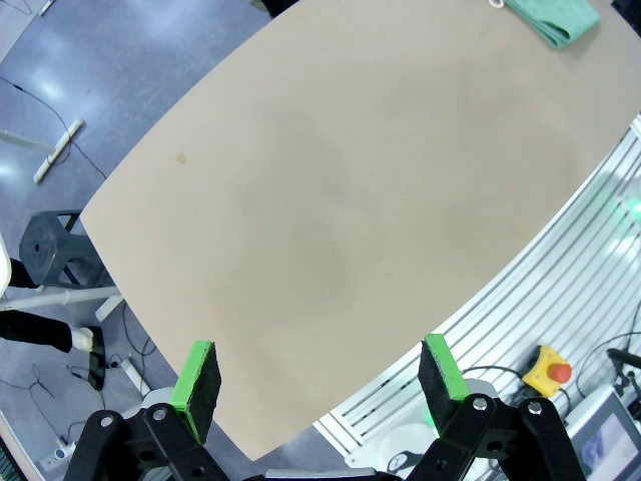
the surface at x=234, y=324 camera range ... 58cm.
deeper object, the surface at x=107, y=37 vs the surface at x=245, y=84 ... The surface at x=107, y=37.
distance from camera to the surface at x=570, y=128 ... 50cm.
